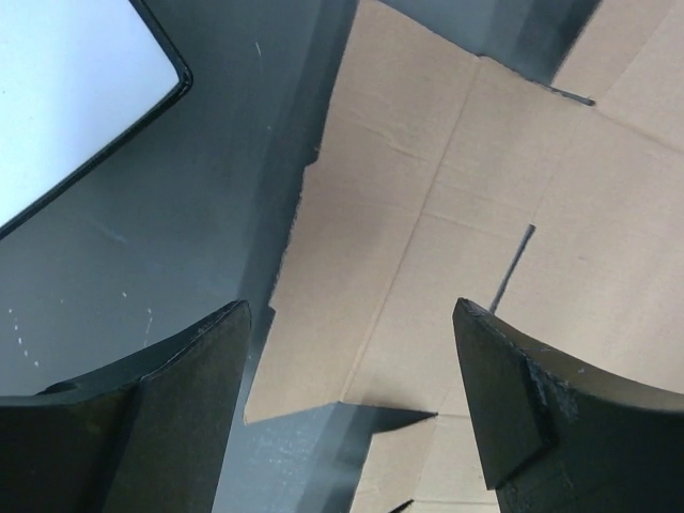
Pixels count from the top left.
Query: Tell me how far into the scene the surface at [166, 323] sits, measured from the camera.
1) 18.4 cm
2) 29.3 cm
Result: 1)
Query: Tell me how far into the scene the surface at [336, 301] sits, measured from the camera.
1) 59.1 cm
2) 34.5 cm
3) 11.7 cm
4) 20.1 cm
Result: 4)
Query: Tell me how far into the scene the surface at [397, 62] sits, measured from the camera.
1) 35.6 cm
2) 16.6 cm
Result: 2)
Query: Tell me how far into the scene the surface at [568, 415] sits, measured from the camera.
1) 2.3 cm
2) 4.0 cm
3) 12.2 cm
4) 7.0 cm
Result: 4)
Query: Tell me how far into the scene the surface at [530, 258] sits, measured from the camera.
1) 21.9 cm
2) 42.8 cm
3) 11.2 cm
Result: 1)
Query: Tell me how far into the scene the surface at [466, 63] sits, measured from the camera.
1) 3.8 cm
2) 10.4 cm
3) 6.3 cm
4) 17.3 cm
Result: 4)
